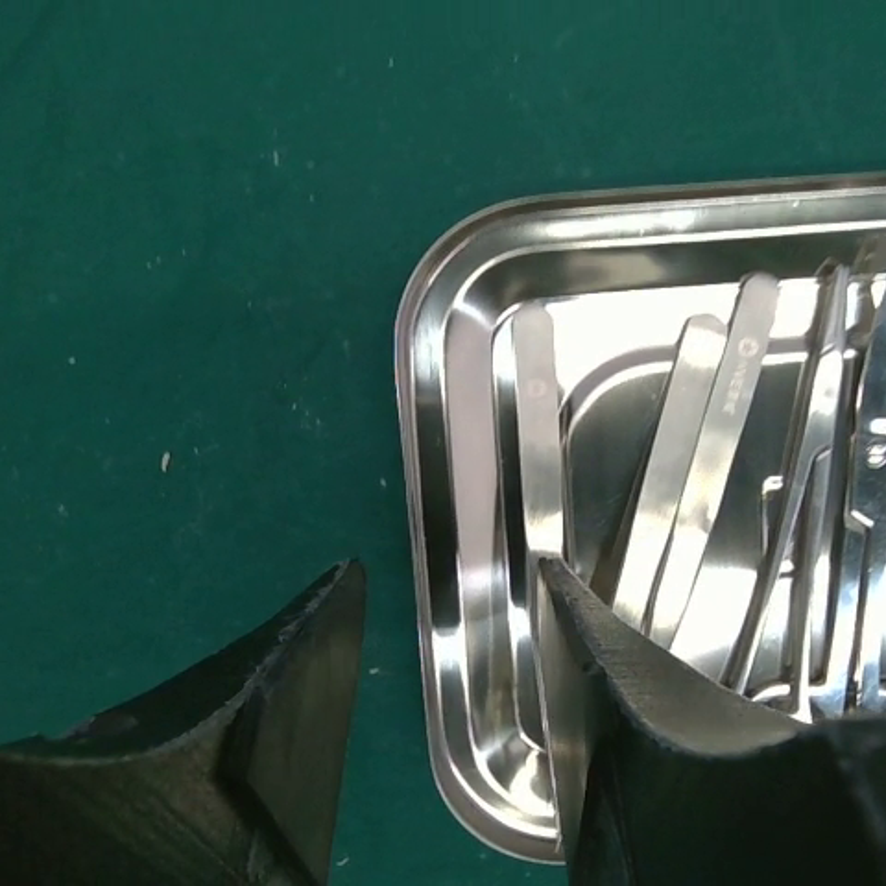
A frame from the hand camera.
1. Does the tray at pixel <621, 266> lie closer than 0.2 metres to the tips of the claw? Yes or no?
Yes
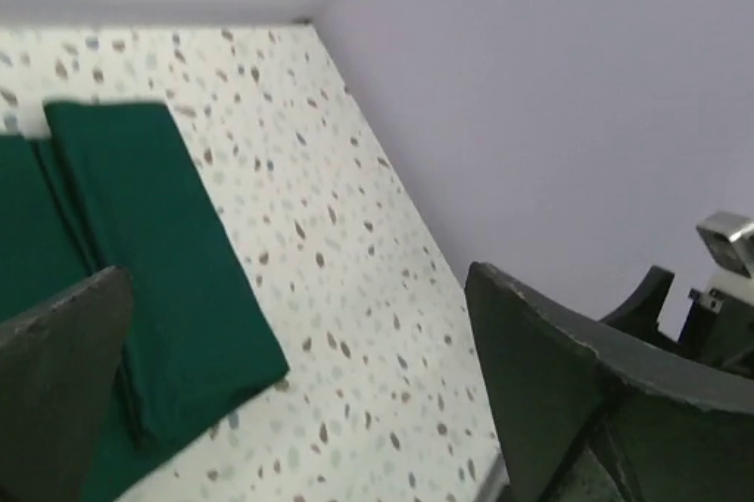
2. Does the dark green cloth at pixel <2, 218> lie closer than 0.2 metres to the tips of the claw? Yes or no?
No
